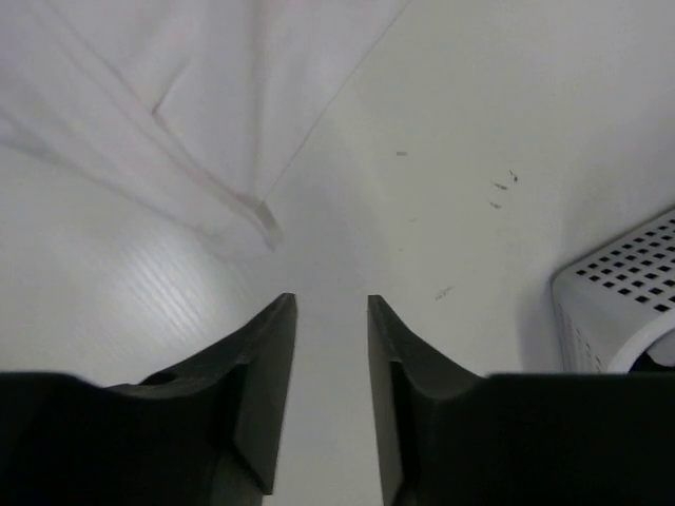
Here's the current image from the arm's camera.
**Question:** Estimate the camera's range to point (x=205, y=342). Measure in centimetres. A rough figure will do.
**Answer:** 28 centimetres from the camera.

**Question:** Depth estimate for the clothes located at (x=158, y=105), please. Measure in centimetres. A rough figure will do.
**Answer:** 20 centimetres, roughly.

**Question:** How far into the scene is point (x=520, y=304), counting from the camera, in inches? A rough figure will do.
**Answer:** That's 14 inches.

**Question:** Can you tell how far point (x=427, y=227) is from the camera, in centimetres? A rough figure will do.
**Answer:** I'd estimate 28 centimetres.

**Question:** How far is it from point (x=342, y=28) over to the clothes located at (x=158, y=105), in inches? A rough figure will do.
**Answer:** The distance is about 4 inches.

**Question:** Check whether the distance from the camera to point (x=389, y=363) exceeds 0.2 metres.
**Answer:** no

